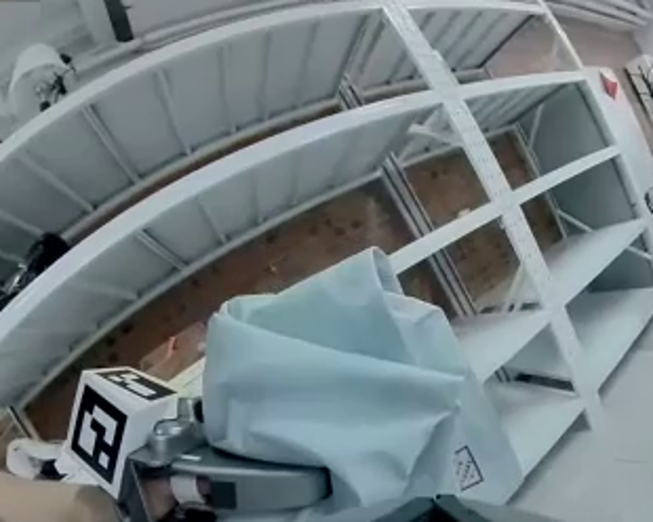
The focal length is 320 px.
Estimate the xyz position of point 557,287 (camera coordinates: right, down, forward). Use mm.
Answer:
(889, 67, 1029)

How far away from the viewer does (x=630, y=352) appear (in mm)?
1064

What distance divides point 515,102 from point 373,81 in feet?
2.315

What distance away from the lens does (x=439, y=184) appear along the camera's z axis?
5.423 ft

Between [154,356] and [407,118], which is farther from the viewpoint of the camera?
[407,118]

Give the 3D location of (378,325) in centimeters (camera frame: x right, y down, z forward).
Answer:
(2.8, 3.6, 17.7)

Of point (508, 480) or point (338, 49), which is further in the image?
point (338, 49)

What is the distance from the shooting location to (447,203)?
1644mm

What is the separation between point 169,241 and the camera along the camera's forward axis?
3.320ft

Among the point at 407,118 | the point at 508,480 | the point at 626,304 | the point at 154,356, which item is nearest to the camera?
the point at 508,480

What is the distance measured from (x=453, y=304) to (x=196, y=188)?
119.6 centimetres

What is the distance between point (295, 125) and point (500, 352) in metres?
1.348

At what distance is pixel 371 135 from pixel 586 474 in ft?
4.709

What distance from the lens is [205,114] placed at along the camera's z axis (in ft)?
4.039

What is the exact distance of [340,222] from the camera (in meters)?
1.520

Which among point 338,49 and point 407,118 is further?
point 338,49

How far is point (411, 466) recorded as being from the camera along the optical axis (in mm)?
144

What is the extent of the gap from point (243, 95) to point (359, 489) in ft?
4.499

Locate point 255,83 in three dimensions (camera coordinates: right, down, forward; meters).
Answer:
(-0.285, -0.659, 1.211)

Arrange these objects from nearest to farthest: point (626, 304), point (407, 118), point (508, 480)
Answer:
1. point (508, 480)
2. point (407, 118)
3. point (626, 304)

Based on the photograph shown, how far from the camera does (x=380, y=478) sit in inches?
5.90

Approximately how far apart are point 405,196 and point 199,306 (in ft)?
3.343

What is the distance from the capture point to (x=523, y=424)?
968 millimetres
